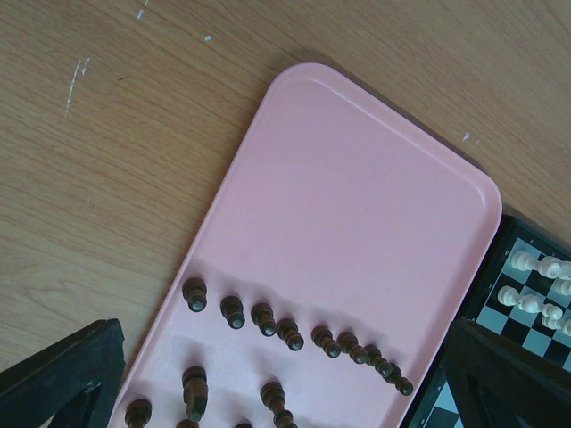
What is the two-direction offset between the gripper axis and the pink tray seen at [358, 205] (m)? right 0.055 m and down 0.031 m
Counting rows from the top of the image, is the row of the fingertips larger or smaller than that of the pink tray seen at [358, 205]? larger
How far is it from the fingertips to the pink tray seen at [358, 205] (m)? 0.180 m
